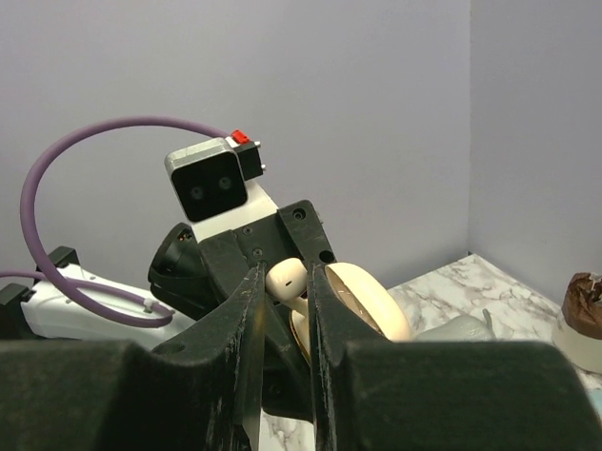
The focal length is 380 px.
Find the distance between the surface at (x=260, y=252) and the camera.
8.5 inches
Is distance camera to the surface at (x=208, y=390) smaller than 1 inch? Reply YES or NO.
NO
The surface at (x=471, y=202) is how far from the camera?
36.9 inches
